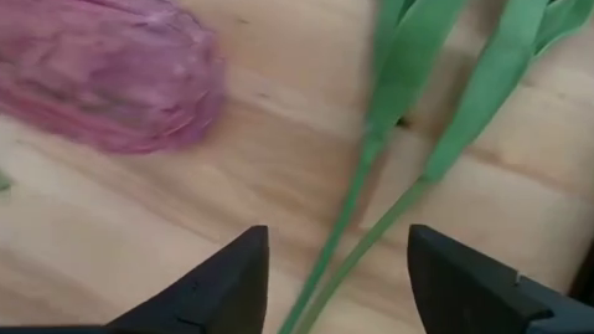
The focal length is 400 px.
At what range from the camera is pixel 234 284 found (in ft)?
0.23

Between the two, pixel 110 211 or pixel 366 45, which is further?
pixel 110 211

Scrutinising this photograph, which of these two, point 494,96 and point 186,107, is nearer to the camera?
point 494,96

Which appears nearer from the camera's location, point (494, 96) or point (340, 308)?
point (494, 96)

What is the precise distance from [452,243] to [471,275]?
0.02m

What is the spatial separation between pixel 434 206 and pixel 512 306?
11.3 centimetres

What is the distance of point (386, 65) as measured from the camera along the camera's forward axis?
0.15 meters

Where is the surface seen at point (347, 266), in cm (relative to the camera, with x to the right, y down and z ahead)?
(2.3, 4.5, 18.0)

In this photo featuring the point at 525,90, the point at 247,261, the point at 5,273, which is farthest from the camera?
the point at 5,273

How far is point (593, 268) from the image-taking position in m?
0.16

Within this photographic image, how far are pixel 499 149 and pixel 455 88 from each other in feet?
0.10

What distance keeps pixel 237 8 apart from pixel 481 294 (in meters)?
0.15

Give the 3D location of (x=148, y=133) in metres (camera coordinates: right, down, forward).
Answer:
(-0.069, -0.016, 0.189)

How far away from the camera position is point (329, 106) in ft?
0.58

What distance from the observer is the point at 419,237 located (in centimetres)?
9.6

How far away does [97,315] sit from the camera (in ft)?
0.66

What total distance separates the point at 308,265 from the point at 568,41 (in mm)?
144

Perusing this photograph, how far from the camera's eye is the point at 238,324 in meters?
0.07

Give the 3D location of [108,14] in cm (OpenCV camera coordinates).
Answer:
(-8.7, -7.0, 18.7)

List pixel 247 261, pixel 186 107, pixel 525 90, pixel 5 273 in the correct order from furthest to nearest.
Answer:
pixel 5 273 > pixel 186 107 > pixel 525 90 > pixel 247 261

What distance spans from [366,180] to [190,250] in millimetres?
88

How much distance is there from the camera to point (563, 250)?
0.17 metres

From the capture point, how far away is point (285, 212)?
7.18 inches
